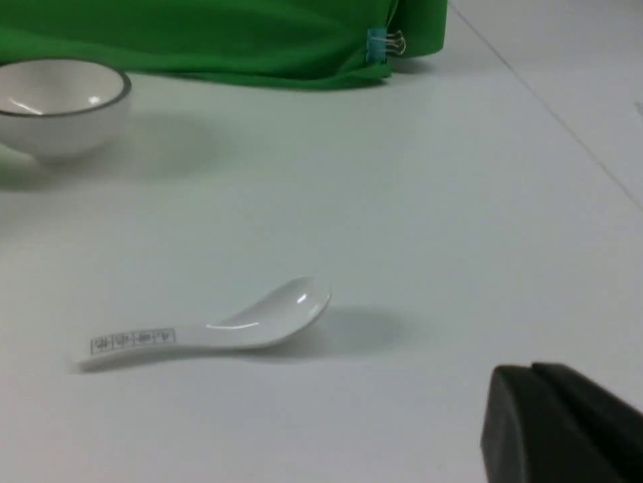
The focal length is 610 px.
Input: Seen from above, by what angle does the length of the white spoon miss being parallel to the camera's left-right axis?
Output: 16°
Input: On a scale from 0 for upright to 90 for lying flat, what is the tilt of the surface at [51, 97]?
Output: 42°
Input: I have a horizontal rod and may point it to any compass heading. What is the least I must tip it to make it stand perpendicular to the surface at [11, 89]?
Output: 39°
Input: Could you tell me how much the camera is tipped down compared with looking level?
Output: 35°
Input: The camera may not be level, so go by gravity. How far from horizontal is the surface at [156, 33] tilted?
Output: 90°
